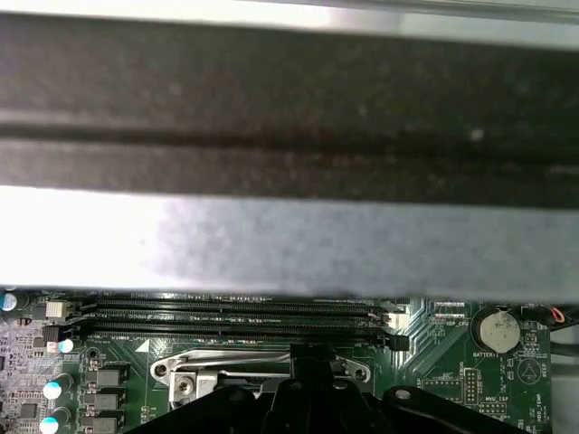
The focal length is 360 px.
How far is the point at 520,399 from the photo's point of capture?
6.85 inches

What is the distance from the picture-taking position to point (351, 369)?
0.17m

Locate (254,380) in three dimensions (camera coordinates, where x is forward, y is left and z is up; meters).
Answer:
(0.165, 0.016, -0.073)

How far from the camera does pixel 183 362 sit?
0.540 ft

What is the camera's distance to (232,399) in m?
0.10

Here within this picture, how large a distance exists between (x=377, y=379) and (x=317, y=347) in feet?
0.11

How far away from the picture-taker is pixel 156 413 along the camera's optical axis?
0.540 ft

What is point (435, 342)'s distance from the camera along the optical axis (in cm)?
17.4

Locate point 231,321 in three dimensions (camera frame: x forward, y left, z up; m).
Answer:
(0.168, 0.027, -0.047)

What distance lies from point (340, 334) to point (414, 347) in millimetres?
38

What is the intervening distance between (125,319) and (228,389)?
83mm

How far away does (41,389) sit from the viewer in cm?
16.3

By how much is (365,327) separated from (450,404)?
70 mm

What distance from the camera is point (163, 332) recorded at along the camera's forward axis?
0.17 metres

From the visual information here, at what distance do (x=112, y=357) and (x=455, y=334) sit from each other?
165 mm

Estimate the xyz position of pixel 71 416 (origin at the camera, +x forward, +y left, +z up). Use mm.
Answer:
(163, 100, -90)

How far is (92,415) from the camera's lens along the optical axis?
6.40 inches
